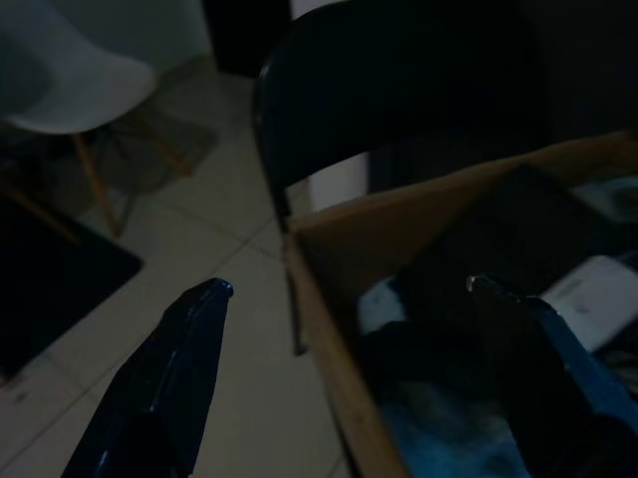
- camera-to-surface at 507,334 distance: 90 millimeters.
- camera-to-surface at 507,168 distance: 467 millimeters.
- camera-to-surface at 161,348 distance: 76 millimeters.
- camera-to-surface at 523,326 distance: 84 millimeters.
